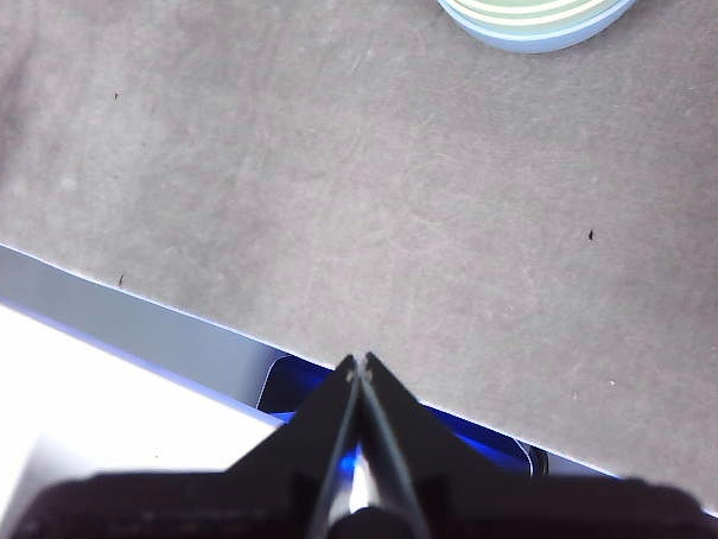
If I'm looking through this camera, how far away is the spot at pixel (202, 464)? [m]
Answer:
In this image, the depth of the spot at pixel (202, 464) is roughly 0.376 m.
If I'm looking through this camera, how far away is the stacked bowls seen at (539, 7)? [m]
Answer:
In this image, the depth of the stacked bowls seen at (539, 7) is roughly 0.286 m.
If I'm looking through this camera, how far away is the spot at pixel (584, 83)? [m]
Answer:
In this image, the depth of the spot at pixel (584, 83) is roughly 0.333 m.
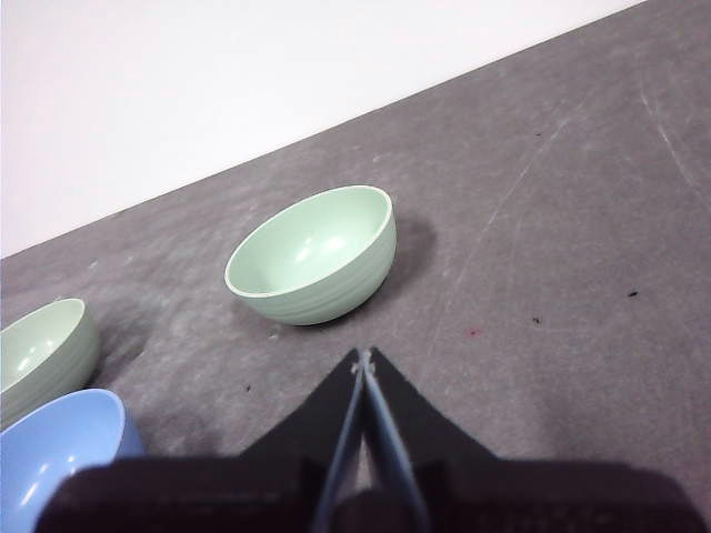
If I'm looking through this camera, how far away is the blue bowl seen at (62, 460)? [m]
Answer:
In this image, the depth of the blue bowl seen at (62, 460) is roughly 0.327 m.
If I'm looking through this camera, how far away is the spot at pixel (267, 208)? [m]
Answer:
In this image, the depth of the spot at pixel (267, 208) is roughly 0.612 m.
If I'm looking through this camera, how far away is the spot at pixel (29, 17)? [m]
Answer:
In this image, the depth of the spot at pixel (29, 17) is roughly 0.704 m.
